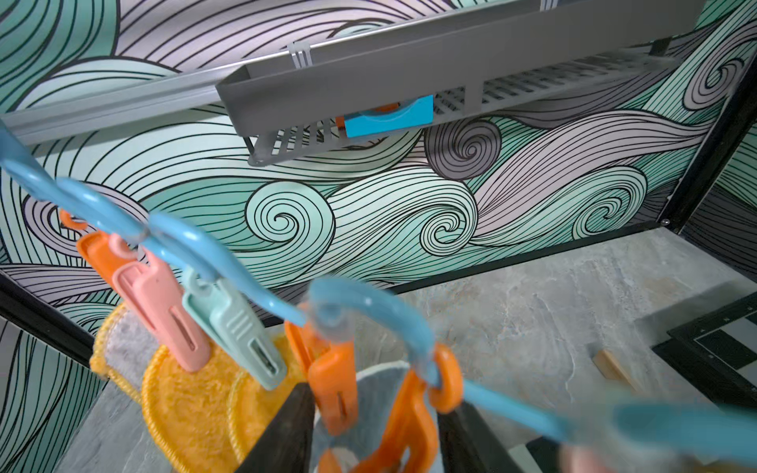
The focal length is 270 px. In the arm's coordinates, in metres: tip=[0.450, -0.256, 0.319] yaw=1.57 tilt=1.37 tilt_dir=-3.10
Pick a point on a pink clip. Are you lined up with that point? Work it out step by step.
Pink clip: at (179, 330)
Where the gripper would land if lowered straight down: (374, 390)
Offset right in the picture ≈ -0.081 m
Offset up in the picture ≈ 0.022 m
Picture right, in the arm's axes = (cos(yaw), sin(yaw)) = (cos(1.57), sin(1.57)) = (0.001, 1.000)
Picture up, in the arm's axes = (-sin(yaw), cos(yaw)) = (-1.000, 0.001)
Move = offset right * picture right + offset up * picture up = -0.081 * (0.001, 1.000) + 0.022 * (-1.000, 0.001) = (-0.022, -0.081) m
New position = tip + move = (0.450, -0.256) + (-0.022, -0.081) = (0.428, -0.337) m
Distance to move = sqrt((-0.022)^2 + (-0.081)^2) = 0.084 m
Lined up (within 0.02 m)? 0.084 >= 0.02, so no
